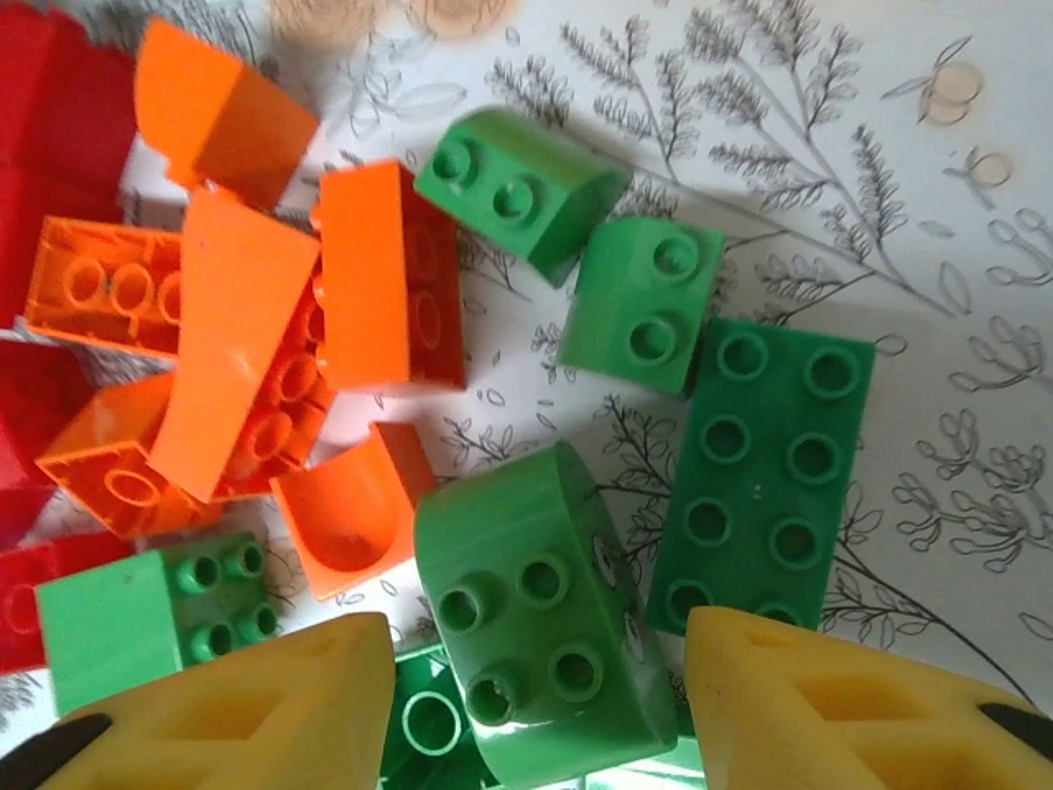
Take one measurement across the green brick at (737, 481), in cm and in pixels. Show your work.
Physical size ≈ 3.1 cm
Opposite edges: (678, 468), (843, 504)
Size in pixels = sqrt((843 - 678)^2 + (504 - 468)^2) = 169 px
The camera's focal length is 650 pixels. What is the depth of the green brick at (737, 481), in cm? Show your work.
Depth = focal length * physical size / size in pixels = 650 * 3.1 / 169 = 11.9 cm
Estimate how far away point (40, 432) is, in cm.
16.8
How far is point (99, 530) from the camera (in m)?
0.189
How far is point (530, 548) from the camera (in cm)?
11.4
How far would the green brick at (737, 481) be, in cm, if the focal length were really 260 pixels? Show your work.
Depth = focal length * physical size / size in pixels = 260 * 3.1 / 169 = 4.8 cm
